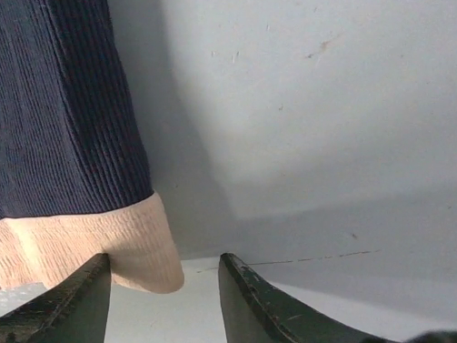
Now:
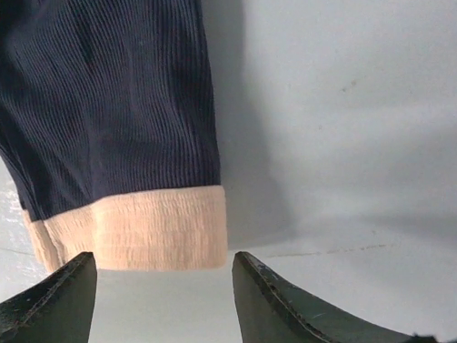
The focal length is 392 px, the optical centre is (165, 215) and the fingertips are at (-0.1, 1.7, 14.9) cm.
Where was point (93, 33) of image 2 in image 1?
out of view
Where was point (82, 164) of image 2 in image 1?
out of view
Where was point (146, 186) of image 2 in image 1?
[69, 209]
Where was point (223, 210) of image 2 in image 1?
[166, 224]
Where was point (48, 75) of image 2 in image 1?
out of view
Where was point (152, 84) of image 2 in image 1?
[42, 74]
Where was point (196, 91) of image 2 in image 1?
[104, 80]
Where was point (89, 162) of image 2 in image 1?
out of view
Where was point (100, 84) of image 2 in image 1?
out of view
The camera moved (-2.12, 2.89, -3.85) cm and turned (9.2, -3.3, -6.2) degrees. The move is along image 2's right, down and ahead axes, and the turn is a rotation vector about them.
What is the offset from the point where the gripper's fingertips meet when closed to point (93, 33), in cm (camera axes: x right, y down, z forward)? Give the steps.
Same point in image 1: out of view, so can't triangulate
Depth by eye ≈ 18.5 cm
Right of the camera ≈ -3.5 cm
Down from the camera ≈ -8.7 cm
From the fingertips = (right, down, depth) - fingertips = (-3.5, -8.7, 18.5) - (-0.1, 1.7, 14.9) = (-3.4, -10.4, 3.6) cm
Is that point where the fingertips would close? no
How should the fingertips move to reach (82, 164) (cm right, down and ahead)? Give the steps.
Same point in image 1: out of view, so can't triangulate
Depth by eye ≈ 21.6 cm
Right of the camera = (x - centre x) * depth / focal length = (82 - 165) * 21.6 / 392 = -4.6 cm
Down from the camera = (y - centre y) * depth / focal length = (164 - 215) * 21.6 / 392 = -2.8 cm
From the fingertips = (right, down, depth) - fingertips = (-4.6, -2.8, 21.6) - (-0.1, 1.7, 14.9) = (-4.5, -4.5, 6.7) cm
Is that point where the fingertips would close? no
